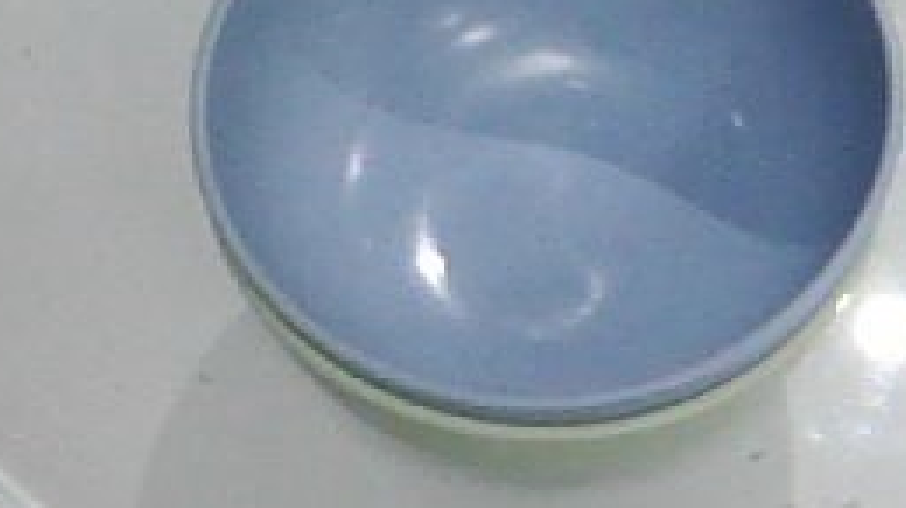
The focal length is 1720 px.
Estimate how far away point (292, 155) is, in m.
0.358
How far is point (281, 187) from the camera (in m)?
0.354
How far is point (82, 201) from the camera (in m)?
0.404
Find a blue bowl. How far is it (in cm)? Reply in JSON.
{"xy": [543, 110], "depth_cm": 38.7}
